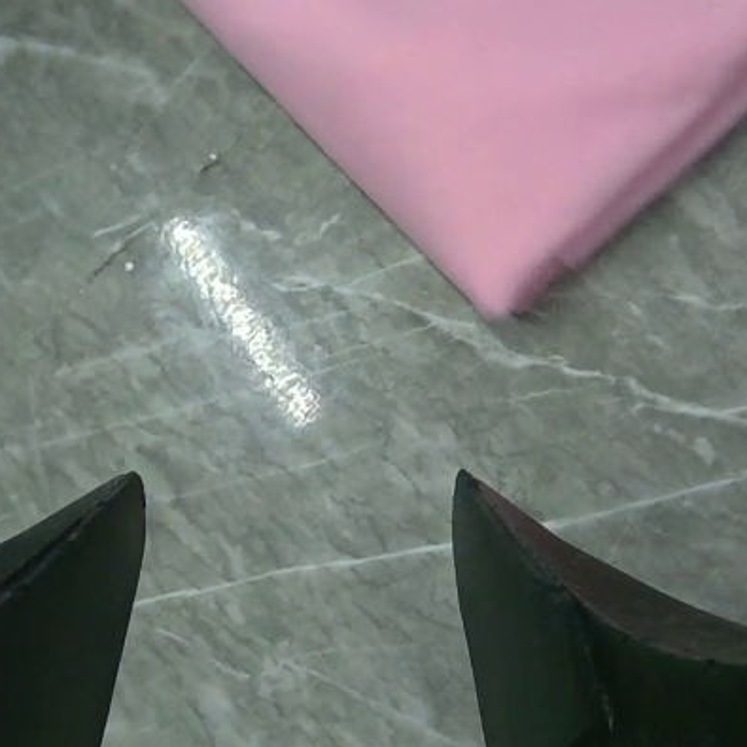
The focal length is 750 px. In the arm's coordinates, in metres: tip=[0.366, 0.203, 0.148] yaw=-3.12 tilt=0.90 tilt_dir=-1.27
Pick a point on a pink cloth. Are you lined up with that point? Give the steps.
Pink cloth: pixel (515, 97)
Going straight down, the gripper lands at: (429, 443)
Gap right in the picture ≈ 0.032 m
Gap up in the picture ≈ 0.113 m
Picture right, in the arm's axes = (cos(yaw), sin(yaw)) = (cos(-3.12), sin(-3.12)) = (-1.000, -0.022)
Picture up, in the arm's axes = (-sin(yaw), cos(yaw)) = (0.022, -1.000)
Move = gap right × picture right + gap up × picture up = 0.032 × (-1.000, -0.022) + 0.113 × (0.022, -1.000) = (-0.030, -0.114) m
Goal = tip + move = (0.366, 0.203) + (-0.030, -0.114) = (0.336, 0.089) m
Length of the move = √((-0.030)² + (-0.114)²) = 0.118 m
Lined up (within 0.02 m)? 0.118 ≥ 0.02, so no
